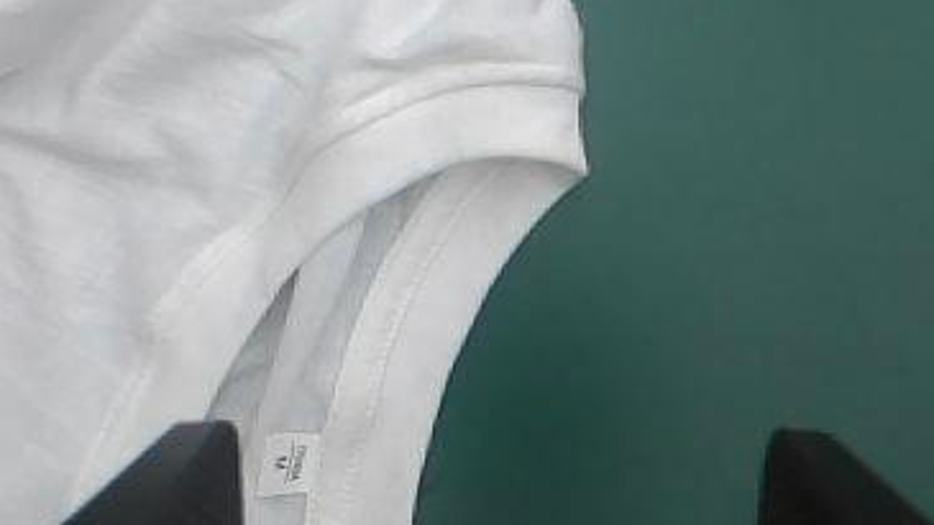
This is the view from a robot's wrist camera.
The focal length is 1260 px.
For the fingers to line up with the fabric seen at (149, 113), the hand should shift 88mm to the left.
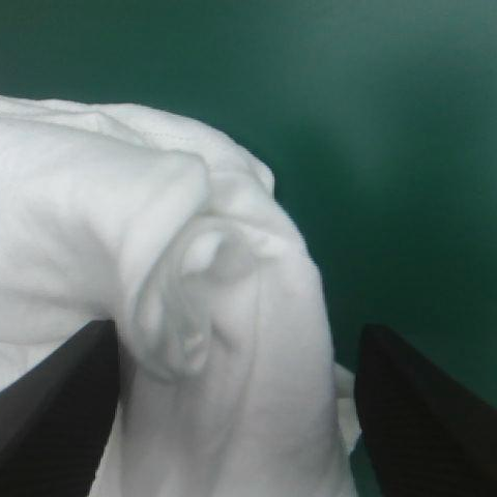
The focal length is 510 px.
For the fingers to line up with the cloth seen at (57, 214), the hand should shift 39mm to the left.
